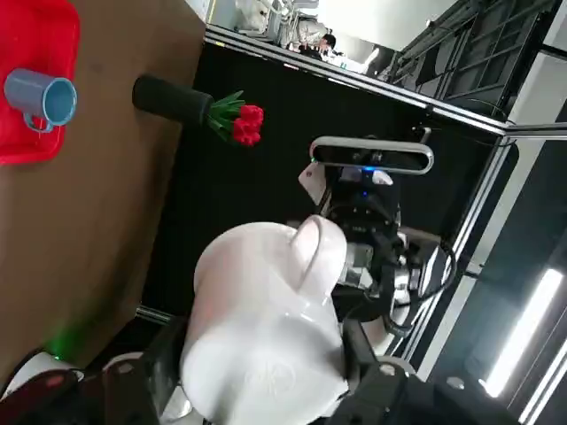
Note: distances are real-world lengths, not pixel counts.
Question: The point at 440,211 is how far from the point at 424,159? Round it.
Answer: 114 centimetres.

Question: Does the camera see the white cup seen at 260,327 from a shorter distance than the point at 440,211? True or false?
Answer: True.

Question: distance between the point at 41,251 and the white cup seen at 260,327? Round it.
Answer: 79 centimetres.

